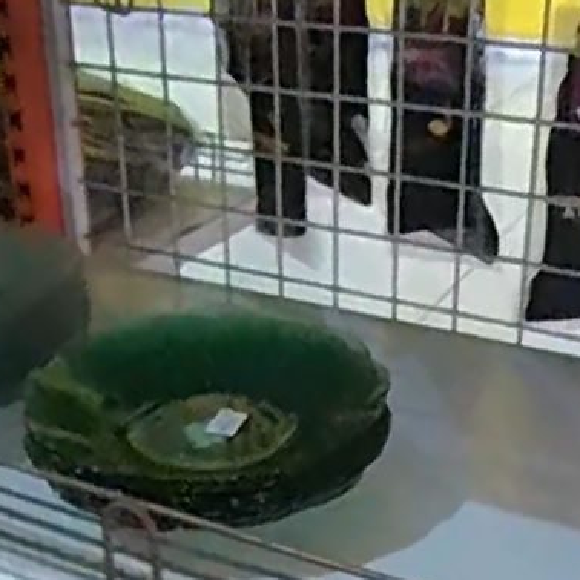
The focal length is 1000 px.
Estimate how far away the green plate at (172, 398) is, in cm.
53.5
